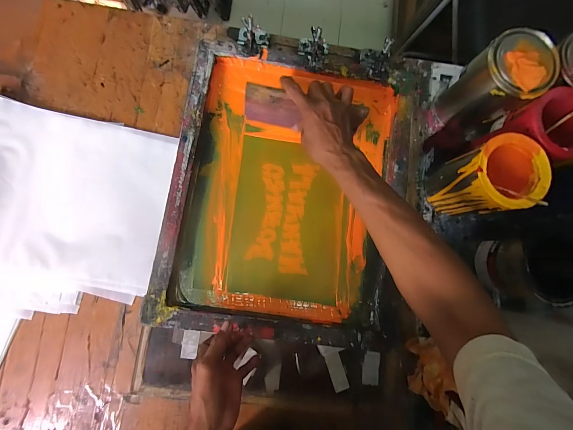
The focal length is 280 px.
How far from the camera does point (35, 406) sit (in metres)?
0.447

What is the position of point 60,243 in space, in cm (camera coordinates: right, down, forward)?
(-37.6, 4.7, 46.9)

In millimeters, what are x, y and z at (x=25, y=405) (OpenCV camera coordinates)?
(-414, 302, 447)

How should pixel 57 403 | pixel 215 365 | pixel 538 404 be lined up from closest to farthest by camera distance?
pixel 538 404
pixel 215 365
pixel 57 403

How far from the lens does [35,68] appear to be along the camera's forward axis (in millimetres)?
508

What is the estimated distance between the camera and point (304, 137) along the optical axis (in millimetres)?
426

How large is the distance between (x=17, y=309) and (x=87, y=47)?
469mm

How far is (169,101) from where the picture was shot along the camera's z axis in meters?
0.523

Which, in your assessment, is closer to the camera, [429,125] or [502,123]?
[502,123]

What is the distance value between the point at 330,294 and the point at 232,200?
0.784 feet

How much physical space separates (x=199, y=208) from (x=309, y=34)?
4.150ft

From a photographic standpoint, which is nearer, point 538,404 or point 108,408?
point 538,404

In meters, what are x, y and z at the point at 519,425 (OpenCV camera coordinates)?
(0.165, 0.149, 0.200)

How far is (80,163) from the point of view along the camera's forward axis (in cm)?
48.7

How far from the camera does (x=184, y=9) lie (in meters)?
1.300

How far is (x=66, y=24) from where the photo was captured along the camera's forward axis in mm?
527

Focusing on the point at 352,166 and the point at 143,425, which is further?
the point at 143,425

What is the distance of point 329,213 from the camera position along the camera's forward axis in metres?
0.506

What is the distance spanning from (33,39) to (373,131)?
0.648m

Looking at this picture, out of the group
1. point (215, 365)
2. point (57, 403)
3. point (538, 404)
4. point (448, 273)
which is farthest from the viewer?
point (57, 403)

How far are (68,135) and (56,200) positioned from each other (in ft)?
0.376

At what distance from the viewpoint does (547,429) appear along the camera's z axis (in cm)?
19.2

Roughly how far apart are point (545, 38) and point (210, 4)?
1.319m
